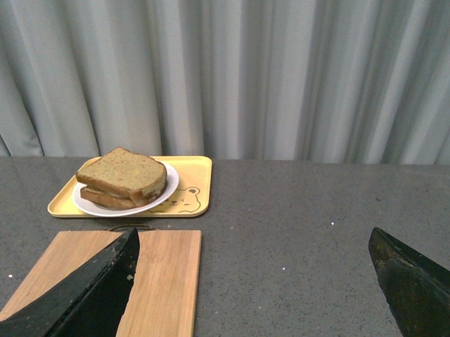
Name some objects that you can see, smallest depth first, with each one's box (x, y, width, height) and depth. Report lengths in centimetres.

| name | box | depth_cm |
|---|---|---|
| wooden cutting board | [0, 230, 201, 107] | 35.6 |
| sandwich | [75, 147, 92, 63] | 50.1 |
| white plate | [72, 162, 107, 55] | 51.7 |
| yellow tray | [47, 156, 165, 62] | 57.8 |
| gray curtain | [0, 0, 450, 164] | 66.2 |

